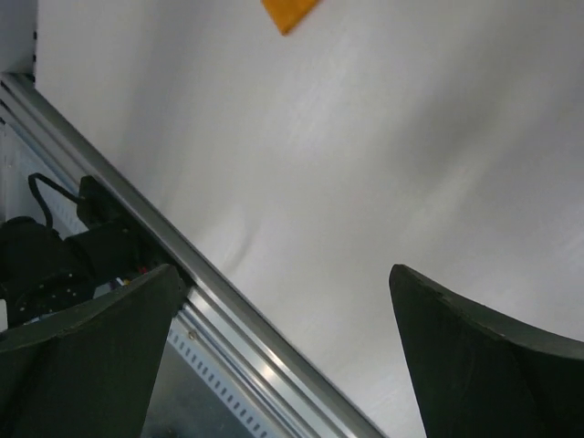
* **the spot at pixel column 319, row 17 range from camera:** 23cm.
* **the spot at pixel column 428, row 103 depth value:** 21cm.
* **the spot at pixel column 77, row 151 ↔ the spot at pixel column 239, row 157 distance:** 26cm.
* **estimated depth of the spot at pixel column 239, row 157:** 30cm.
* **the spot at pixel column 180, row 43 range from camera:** 30cm.
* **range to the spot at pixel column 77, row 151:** 43cm.
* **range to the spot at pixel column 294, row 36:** 24cm.
